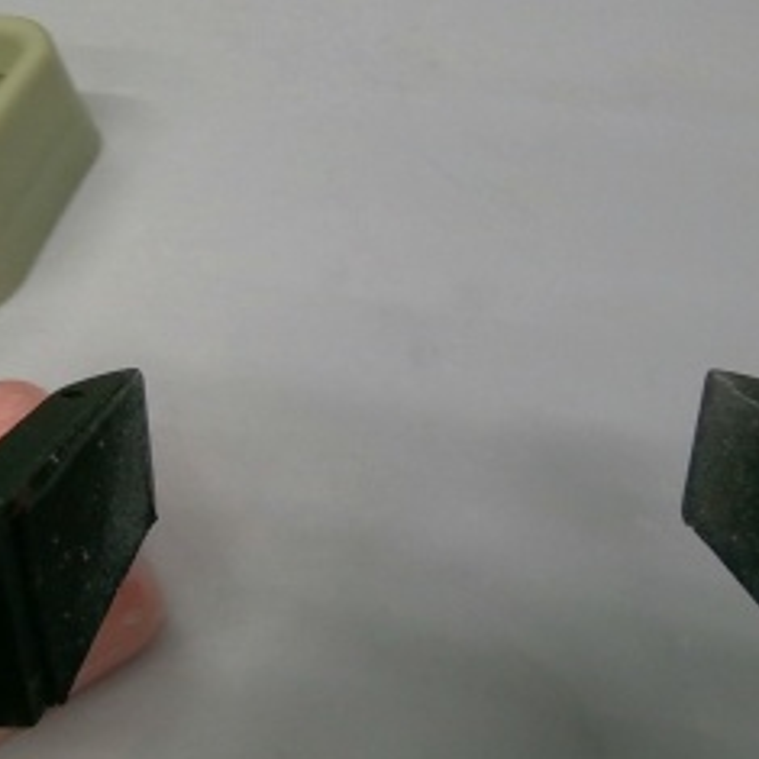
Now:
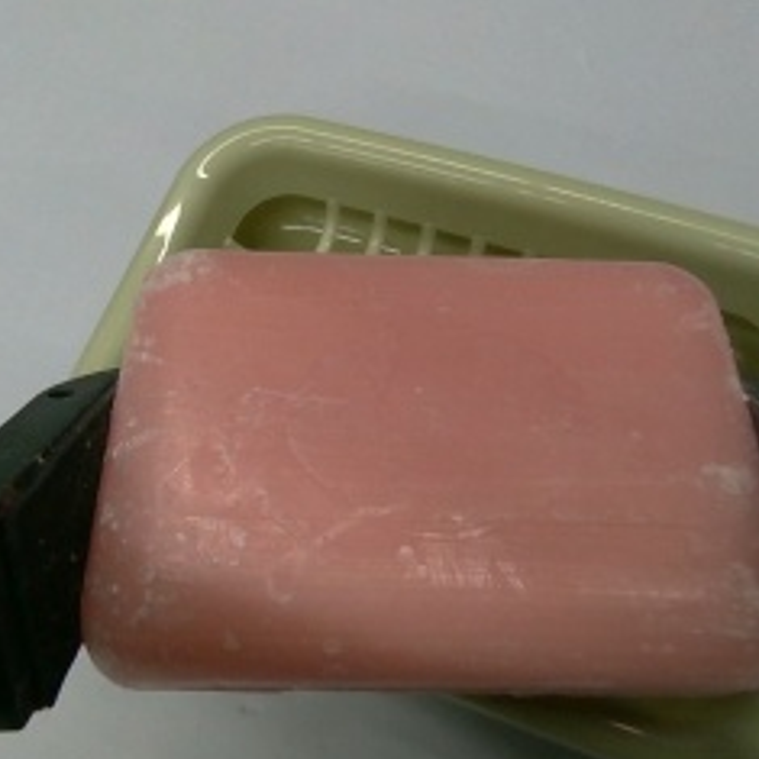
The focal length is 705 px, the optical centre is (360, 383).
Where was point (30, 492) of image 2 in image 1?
on the gripper
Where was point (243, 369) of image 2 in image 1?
out of view
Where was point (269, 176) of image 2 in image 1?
out of view
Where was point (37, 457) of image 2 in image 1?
on the gripper
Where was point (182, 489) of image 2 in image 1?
out of view
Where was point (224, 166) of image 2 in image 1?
out of view
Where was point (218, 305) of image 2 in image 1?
out of view
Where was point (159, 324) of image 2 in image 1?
out of view
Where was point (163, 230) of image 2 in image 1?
out of view
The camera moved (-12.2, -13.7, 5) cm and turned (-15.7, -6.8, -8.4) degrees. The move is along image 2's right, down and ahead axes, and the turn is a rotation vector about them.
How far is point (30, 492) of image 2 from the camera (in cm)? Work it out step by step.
In image 1: it moves with the camera, so can't triangulate
Estimated depth ≈ 6.8 cm
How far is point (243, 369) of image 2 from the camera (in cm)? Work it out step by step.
In image 1: out of view, so can't triangulate
Estimated depth ≈ 8.0 cm
